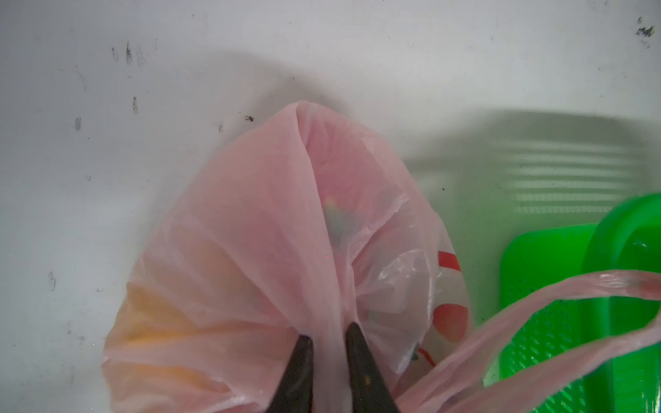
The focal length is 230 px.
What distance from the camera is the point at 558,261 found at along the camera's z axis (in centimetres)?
17.2

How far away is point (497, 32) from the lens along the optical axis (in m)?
0.23

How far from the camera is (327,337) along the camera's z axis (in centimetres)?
8.0

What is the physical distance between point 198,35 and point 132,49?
4.8 cm

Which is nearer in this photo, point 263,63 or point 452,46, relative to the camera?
point 263,63

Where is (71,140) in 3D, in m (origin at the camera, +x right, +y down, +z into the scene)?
(-0.186, -0.041, 0.167)

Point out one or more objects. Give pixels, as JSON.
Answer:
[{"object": "plastic bag", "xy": [250, 232]}, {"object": "fruit", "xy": [161, 322]}]

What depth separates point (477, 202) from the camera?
0.23m

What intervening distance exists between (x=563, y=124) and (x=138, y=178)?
404mm

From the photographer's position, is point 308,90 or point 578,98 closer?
point 308,90

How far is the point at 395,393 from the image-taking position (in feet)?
0.33

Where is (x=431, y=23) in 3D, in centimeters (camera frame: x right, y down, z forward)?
(9.8, -15.9, 22.1)

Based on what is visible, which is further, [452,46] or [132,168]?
[452,46]

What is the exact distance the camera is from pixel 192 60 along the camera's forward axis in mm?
183

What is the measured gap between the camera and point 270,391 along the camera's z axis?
0.312ft

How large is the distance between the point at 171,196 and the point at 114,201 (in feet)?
0.12

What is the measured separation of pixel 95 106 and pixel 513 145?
36.5 cm

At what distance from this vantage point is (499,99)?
0.23m
